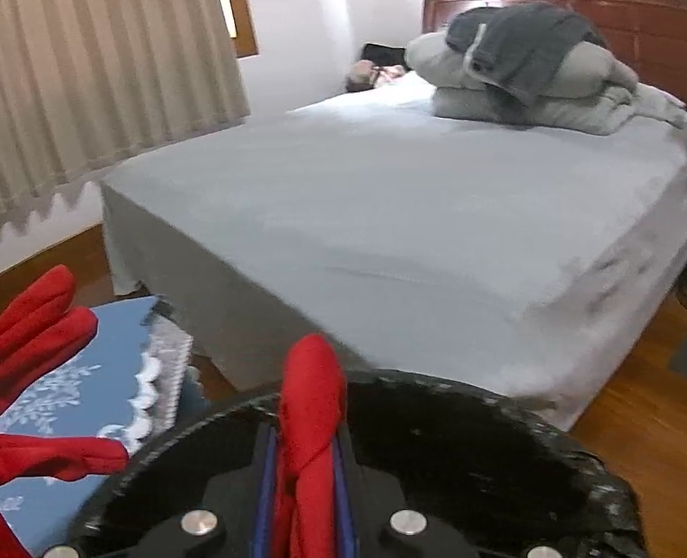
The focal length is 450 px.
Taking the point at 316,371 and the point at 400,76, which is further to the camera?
the point at 400,76

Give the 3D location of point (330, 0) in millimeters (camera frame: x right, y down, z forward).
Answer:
(-41, -1861, 2555)

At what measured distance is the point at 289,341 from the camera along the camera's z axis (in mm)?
627

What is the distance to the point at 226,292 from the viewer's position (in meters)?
0.781

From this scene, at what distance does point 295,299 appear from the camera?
596 millimetres

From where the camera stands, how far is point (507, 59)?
3.658ft

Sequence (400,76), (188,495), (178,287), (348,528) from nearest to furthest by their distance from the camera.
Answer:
(348,528), (188,495), (178,287), (400,76)

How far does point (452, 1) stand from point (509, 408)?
2.693 m

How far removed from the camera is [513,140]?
110.8cm

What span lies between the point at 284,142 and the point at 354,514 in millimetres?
1390

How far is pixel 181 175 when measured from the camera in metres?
1.228

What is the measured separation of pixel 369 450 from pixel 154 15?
2328mm

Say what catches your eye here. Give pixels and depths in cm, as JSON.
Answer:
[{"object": "grey bed", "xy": [447, 217], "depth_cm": 68.6}]

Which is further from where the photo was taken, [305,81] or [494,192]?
[305,81]

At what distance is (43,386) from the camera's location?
386 mm

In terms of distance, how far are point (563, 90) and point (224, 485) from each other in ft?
4.563

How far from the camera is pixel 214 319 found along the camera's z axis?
91.8cm

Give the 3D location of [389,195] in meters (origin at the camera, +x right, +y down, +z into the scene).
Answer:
(0.085, -0.156, 0.817)
